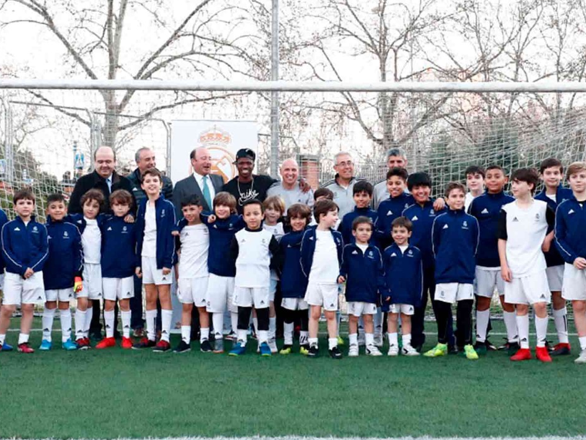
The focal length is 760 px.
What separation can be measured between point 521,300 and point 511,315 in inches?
22.3

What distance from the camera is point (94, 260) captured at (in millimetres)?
7717

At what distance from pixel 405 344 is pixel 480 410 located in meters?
2.41

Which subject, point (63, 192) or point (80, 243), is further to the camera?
point (63, 192)

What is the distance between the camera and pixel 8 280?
7266 millimetres

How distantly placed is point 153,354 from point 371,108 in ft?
15.3

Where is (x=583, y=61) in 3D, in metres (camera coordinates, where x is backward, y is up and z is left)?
(-22.27, 4.54, -8.32)

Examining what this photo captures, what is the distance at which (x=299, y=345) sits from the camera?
759cm

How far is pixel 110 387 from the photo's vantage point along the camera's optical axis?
5.42 metres

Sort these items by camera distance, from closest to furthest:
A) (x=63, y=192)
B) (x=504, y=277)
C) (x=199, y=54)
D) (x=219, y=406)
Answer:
(x=219, y=406)
(x=504, y=277)
(x=63, y=192)
(x=199, y=54)

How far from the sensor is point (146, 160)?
8014mm

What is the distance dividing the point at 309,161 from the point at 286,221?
257 cm

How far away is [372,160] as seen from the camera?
10.0 meters

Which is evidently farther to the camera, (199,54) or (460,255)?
(199,54)

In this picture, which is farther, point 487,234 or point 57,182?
point 57,182

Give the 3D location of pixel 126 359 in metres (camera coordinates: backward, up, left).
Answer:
(-6.77, -1.25, 1.49)

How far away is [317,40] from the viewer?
66.7ft

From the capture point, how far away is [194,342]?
26.4 feet

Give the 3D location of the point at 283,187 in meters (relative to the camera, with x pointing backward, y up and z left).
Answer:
(-8.06, 0.34, 0.10)

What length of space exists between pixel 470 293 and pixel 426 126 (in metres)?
3.71

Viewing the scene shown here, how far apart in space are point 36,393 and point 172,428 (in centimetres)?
146

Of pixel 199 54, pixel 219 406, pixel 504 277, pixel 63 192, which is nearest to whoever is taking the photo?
pixel 219 406

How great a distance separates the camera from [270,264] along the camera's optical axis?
288 inches
